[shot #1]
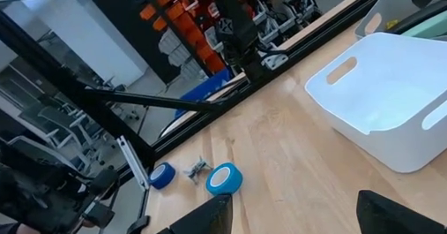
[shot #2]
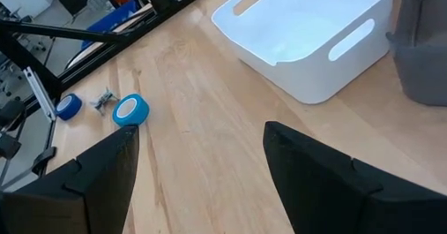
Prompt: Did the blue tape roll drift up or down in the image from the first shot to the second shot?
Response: up

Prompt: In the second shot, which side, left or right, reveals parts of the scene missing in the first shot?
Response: right

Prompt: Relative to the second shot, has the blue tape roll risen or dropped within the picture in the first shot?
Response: dropped

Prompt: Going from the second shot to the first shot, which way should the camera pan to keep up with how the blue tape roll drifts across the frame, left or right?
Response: right

